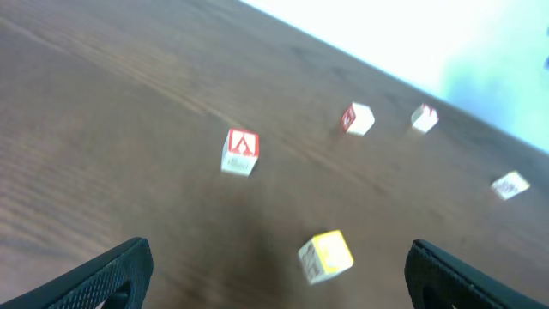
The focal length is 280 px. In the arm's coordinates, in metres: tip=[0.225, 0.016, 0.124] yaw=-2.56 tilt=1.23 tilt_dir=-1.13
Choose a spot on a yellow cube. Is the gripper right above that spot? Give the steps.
Yellow cube: at (326, 256)
Where the gripper would land: below the picture
Offset right in the picture ≈ 0.085 m
Offset up in the picture ≈ 0.053 m
Picture right, in the arm's axes = (cos(yaw), sin(yaw)) = (cos(-2.56), sin(-2.56)) = (-0.836, -0.549)
Picture up, in the arm's axes = (-sin(yaw), cos(yaw)) = (0.549, -0.836)
Move = offset right × picture right + offset up × picture up = 0.085 × (-0.836, -0.549) + 0.053 × (0.549, -0.836) = (-0.042, -0.091) m
Target = tip + move = (0.225, 0.016) + (-0.042, -0.091) = (0.183, -0.075) m
Distance to move = √((-0.042)² + (-0.091)²) = 0.100 m
Lined up (within 0.02 m)? 0.100 ≥ 0.02, so no
